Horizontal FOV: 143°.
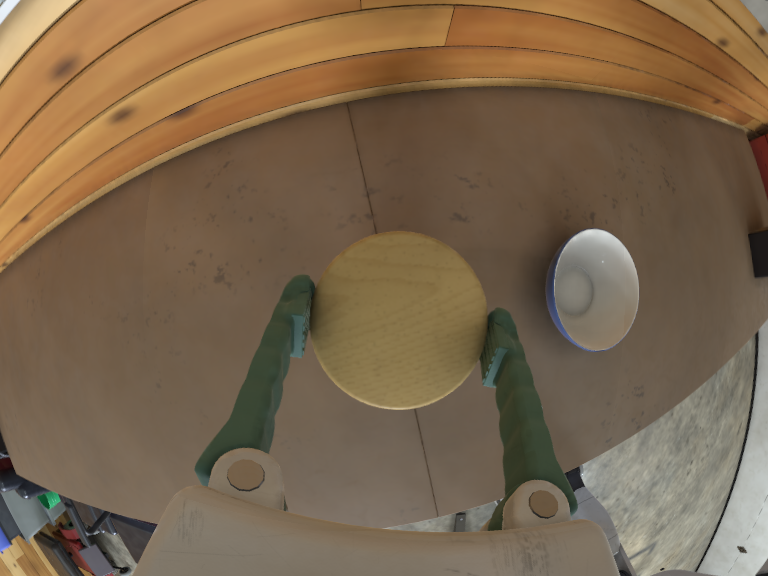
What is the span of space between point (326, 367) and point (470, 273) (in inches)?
3.71

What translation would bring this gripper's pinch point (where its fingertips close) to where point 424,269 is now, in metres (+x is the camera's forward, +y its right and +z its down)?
(-0.011, 0.013, -0.027)

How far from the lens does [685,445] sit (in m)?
1.263

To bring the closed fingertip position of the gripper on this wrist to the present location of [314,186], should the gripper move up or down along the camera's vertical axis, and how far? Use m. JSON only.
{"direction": "up", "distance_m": 0.147}

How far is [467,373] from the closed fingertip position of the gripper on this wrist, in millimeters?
50

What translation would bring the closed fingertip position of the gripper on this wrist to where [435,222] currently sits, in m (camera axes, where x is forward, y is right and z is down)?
(0.195, 0.055, -0.098)

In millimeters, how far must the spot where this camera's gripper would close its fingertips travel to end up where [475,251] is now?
230

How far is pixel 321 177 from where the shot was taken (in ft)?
1.217

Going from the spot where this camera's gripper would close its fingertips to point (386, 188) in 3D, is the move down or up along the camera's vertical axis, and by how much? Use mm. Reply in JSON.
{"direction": "up", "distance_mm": 142}

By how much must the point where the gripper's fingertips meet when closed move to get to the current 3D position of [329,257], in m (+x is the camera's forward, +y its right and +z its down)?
(0.191, -0.075, -0.054)

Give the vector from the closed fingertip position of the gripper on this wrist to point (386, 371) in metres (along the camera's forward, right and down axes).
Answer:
(-0.014, -0.008, 0.028)

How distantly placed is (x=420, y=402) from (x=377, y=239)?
9.3 cm

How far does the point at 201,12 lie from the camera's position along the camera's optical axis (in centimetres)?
16.0

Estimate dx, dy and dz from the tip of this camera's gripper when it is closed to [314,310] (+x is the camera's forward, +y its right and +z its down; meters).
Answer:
(-0.013, -0.047, -0.005)

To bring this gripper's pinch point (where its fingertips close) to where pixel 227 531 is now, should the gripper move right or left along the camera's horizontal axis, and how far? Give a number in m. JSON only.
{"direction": "left", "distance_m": 0.037}

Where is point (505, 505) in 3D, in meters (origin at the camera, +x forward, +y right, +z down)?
(0.065, 0.033, 0.060)

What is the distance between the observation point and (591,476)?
1.247 meters

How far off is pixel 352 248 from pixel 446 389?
9.3 cm

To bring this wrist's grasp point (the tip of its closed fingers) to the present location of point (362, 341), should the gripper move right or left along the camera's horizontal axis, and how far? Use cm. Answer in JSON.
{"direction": "left", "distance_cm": 2.1}

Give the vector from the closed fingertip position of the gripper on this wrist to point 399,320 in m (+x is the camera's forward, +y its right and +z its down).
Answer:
(-0.013, -0.001, 0.000)
